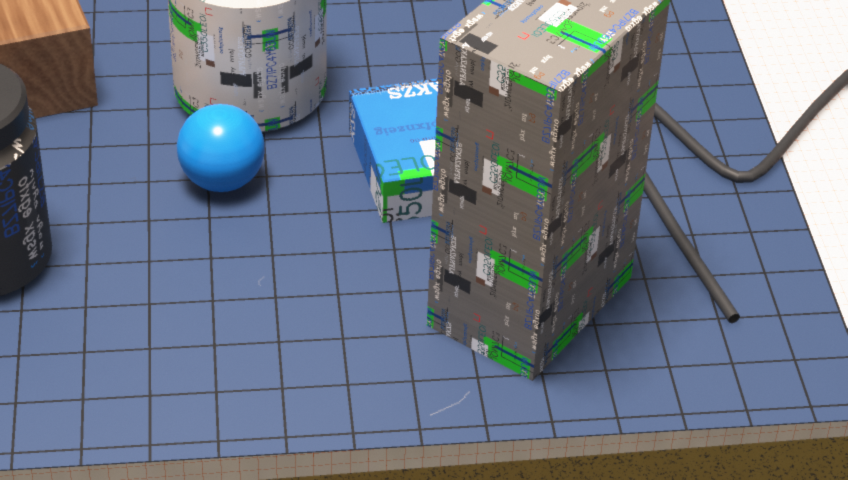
**Question:** Is the box located at (539,169) or the ball located at (220,147) the nearer one?
1: the ball
2: the box
**Answer:** 2

**Question:** Camera-to-point at (161,309) range?
1: 320.0 centimeters
2: 170.0 centimeters
3: 602.5 centimeters
4: 90.3 centimeters
**Answer:** 4

**Question:** As seen in the photo, which lies farther from the camera: the point at (34,360) or the point at (833,105)?
1: the point at (34,360)
2: the point at (833,105)
**Answer:** 2

**Question:** How far back from the lens is the point at (550,207)?
1: 45.0 centimeters
2: 25.1 centimeters
3: 80.7 centimeters
**Answer:** 3

